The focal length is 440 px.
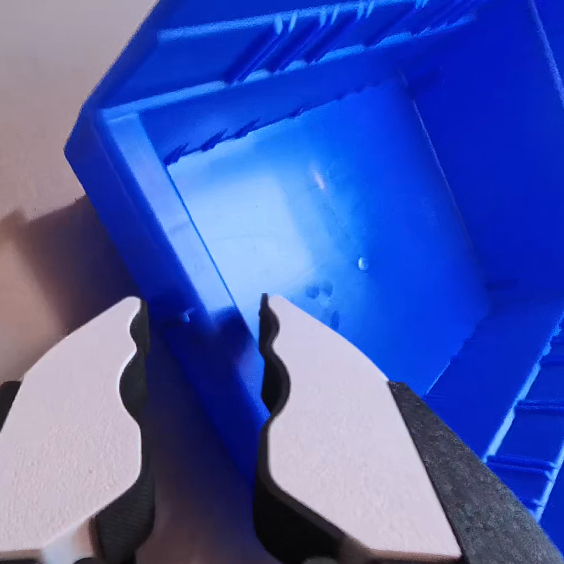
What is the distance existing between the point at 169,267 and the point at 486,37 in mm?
279

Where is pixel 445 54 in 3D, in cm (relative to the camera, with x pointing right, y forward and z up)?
(10.0, 33.0, 14.3)

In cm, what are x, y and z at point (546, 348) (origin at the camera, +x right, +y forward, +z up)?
(15.2, 29.2, -4.3)

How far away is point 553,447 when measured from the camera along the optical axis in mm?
215

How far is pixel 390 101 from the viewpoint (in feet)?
1.081

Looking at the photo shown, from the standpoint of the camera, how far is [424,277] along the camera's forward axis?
316 millimetres

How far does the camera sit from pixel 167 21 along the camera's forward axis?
104 mm

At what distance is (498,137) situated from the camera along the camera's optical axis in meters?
0.335

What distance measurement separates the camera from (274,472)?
2.80 inches

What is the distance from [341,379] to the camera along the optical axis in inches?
3.77

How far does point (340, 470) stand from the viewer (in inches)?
2.90

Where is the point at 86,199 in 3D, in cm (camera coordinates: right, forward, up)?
(-7.6, 16.4, 3.1)

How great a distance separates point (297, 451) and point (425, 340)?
0.240 m

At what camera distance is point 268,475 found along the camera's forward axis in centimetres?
7.1
